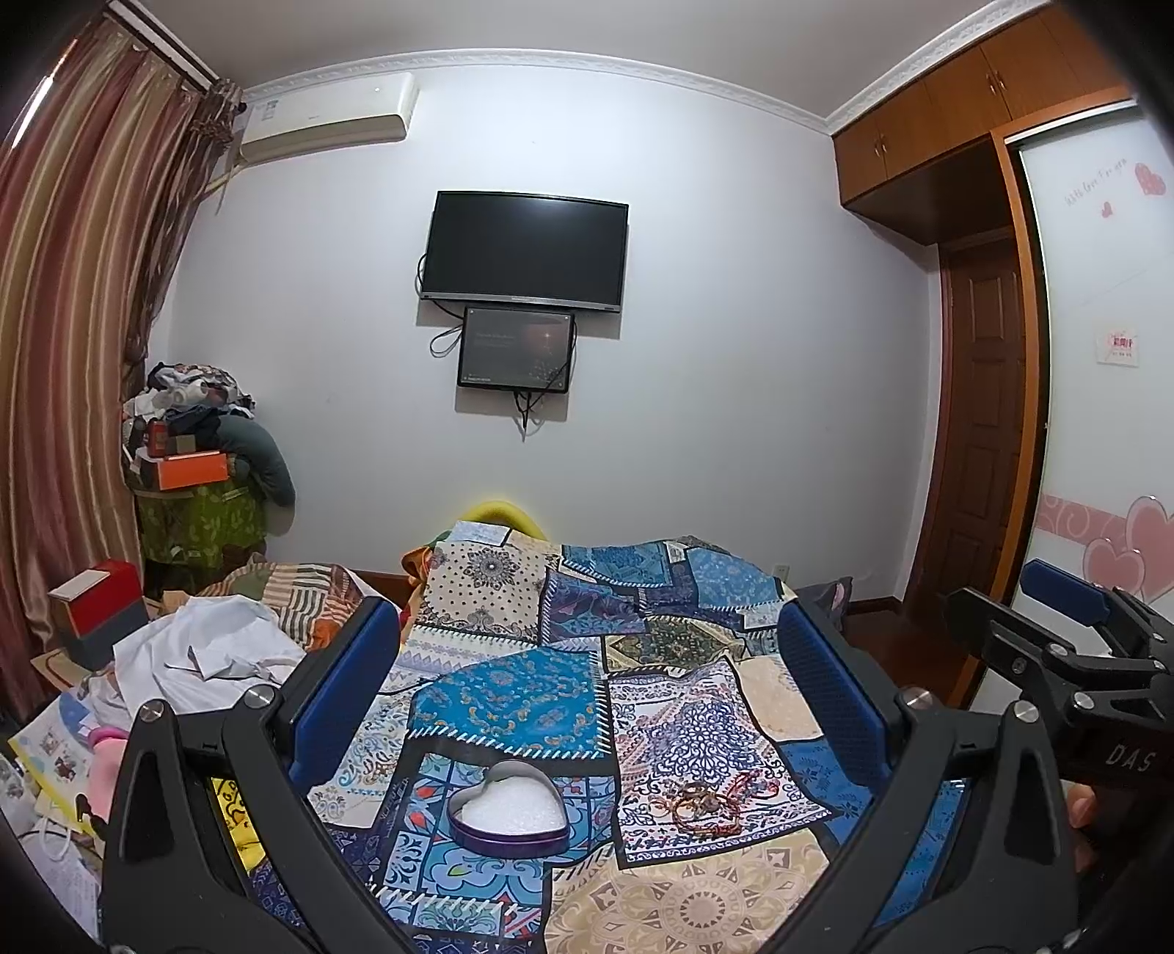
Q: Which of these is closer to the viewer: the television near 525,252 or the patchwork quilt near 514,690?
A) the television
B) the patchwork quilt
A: B
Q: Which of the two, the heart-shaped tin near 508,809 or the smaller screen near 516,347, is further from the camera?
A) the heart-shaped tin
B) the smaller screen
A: B
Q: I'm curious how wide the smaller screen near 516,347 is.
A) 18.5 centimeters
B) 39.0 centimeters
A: B
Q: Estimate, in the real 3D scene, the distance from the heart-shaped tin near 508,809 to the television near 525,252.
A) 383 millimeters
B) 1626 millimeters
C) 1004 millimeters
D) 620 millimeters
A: B
